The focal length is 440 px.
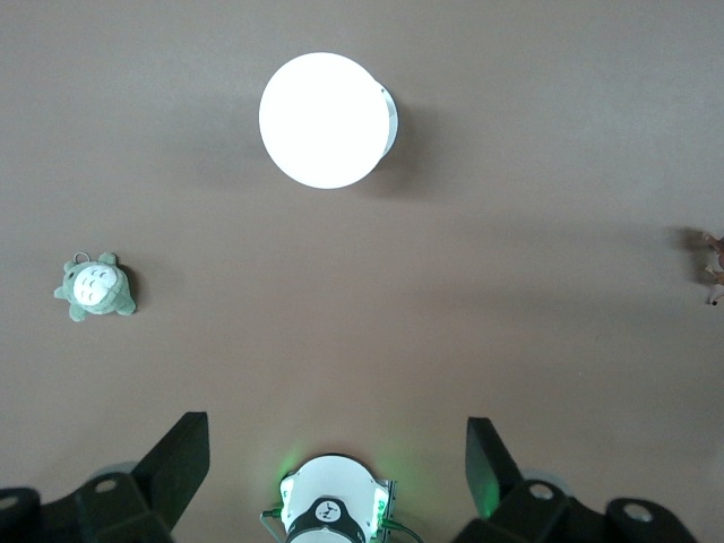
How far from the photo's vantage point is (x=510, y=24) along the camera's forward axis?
1.820 ft

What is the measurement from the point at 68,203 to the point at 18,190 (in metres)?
0.076

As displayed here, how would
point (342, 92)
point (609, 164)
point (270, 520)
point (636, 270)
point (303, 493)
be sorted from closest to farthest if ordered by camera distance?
1. point (342, 92)
2. point (609, 164)
3. point (636, 270)
4. point (303, 493)
5. point (270, 520)

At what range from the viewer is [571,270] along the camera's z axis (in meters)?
0.640

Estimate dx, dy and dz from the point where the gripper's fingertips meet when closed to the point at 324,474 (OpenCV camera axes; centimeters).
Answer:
(-6.0, 27.3, 57.3)

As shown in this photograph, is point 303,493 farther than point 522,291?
Yes

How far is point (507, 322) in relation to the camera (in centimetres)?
66.9

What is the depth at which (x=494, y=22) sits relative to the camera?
55.5 cm

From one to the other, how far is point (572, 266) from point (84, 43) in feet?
2.458

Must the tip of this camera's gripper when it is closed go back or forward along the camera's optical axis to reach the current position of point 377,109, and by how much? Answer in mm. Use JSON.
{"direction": "forward", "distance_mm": 227}

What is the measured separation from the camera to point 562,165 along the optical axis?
600 millimetres

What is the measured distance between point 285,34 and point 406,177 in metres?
0.246

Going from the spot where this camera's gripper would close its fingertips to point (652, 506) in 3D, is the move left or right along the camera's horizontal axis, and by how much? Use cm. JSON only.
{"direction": "right", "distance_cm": 7.4}

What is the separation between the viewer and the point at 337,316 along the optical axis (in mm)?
681

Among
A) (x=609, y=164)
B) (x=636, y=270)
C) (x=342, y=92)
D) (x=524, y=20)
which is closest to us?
(x=342, y=92)

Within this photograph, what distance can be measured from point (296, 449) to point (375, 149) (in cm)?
56.1

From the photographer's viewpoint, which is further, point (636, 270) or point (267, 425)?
point (267, 425)

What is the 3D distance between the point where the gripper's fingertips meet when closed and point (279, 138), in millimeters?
294

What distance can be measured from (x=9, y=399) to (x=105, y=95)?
555 millimetres

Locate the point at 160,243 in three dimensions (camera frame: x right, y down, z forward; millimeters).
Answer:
(-312, -50, 664)

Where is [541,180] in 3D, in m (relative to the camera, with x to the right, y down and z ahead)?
(0.244, -0.133, 0.607)

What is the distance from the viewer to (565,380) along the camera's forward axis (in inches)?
27.19

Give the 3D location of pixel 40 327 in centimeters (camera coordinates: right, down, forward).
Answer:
(-53.6, 8.4, 71.5)

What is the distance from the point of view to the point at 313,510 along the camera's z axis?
67.6cm

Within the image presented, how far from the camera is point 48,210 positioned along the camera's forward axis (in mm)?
657

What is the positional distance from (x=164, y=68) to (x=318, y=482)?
66.9cm

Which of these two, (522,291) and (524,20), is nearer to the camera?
(524,20)
